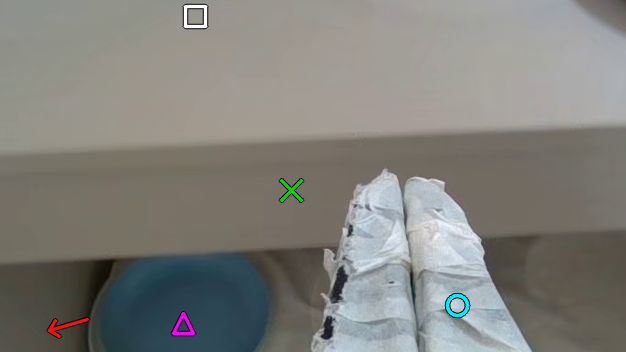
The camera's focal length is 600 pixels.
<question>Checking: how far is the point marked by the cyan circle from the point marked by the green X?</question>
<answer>About 22.9 cm, straight-line.</answer>
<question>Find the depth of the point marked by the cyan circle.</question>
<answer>Depth: 9.5 cm.</answer>
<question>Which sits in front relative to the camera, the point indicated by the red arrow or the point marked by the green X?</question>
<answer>It's the point marked by the green X.</answer>
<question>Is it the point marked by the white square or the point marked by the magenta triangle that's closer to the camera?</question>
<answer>I'd say the point marked by the white square.</answer>
